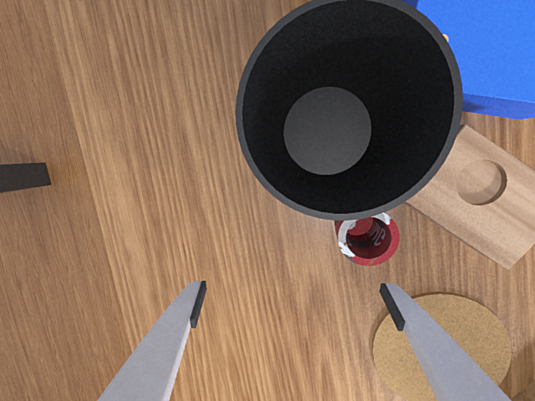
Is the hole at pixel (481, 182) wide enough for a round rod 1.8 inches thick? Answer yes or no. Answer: No.
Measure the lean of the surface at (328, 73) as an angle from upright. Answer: 6 deg.
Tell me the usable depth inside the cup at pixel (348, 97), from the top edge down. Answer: 4.0 inches.
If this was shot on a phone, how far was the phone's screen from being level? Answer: 13 deg.
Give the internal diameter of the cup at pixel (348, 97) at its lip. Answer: 2.8 inches.
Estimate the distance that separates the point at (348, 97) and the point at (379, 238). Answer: 3.8 inches.
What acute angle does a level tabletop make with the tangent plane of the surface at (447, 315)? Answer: 0 deg.
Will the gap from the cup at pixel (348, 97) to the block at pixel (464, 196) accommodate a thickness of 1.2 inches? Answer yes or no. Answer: No.
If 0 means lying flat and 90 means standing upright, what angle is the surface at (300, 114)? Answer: 0 deg.
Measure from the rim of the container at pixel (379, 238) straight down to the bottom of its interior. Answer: 1.7 inches.
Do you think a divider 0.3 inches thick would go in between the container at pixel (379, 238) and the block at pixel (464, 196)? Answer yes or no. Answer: Yes.
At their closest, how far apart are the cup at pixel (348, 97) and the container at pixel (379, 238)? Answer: 0.5 inches.
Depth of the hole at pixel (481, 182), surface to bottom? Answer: 0.2 inches.
